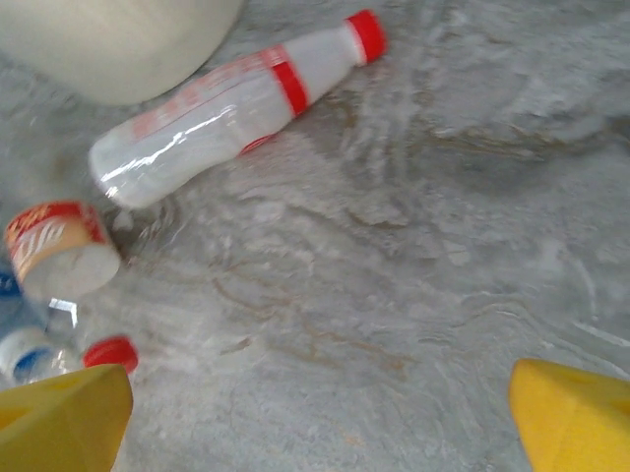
Query: how far to the milky bottle from gripper tips in each direction
Answer in centimetres. Number only. Positive means right and down and forward.
Result: -6.1, -4.0, +17.6
